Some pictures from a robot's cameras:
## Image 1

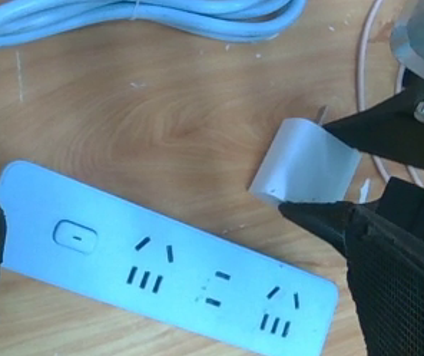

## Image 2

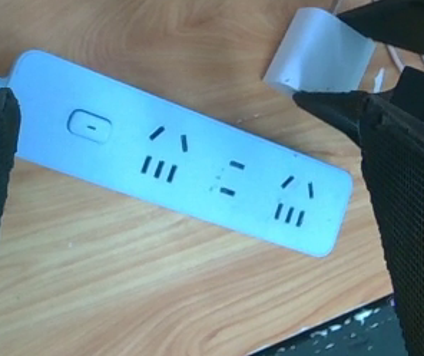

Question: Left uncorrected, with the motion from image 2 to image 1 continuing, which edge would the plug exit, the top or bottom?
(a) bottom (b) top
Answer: a

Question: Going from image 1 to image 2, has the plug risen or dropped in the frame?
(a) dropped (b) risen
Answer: b

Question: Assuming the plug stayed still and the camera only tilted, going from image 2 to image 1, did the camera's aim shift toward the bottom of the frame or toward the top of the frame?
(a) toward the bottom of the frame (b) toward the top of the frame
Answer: b

